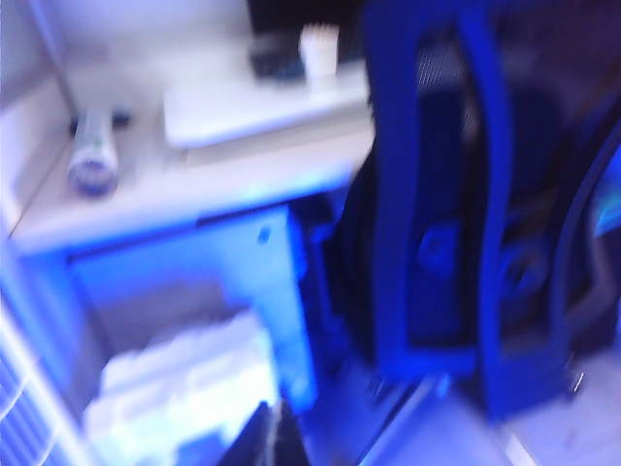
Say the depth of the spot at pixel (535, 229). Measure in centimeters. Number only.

57.1

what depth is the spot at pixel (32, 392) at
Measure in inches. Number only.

15.8

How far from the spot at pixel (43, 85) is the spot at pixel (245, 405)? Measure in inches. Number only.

29.6

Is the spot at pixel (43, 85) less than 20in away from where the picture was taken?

nope

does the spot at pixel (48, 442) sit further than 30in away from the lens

nope

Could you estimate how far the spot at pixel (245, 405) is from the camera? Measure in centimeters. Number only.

71.8

